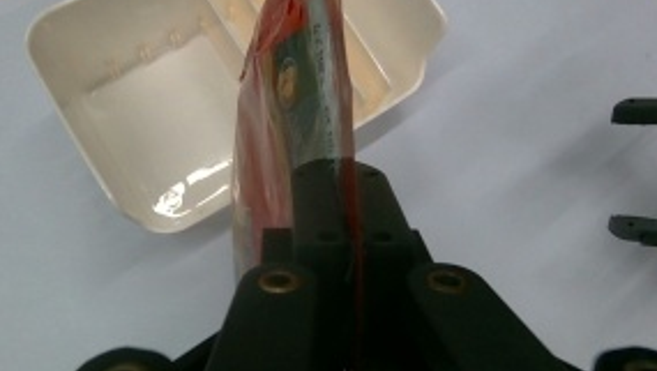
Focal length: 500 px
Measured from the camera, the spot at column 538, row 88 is 17.3 inches away.
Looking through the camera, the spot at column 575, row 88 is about 17.6 inches away.
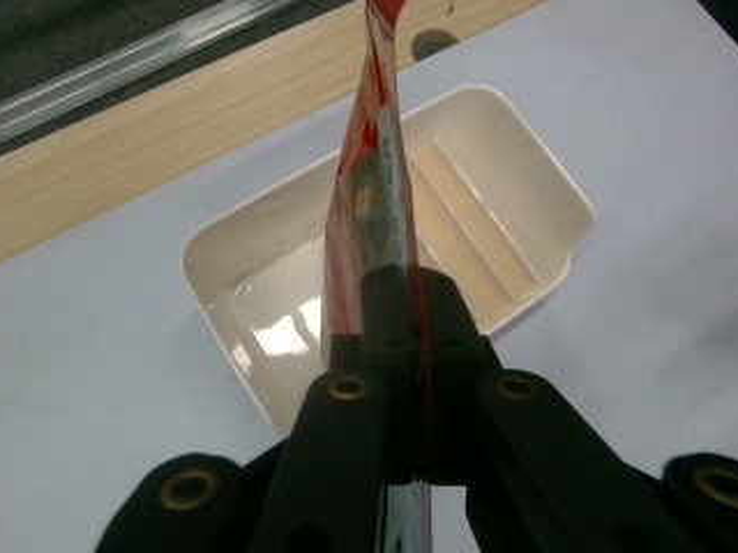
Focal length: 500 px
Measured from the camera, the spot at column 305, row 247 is 15.0 inches away.
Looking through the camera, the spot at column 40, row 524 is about 12.5 inches away.
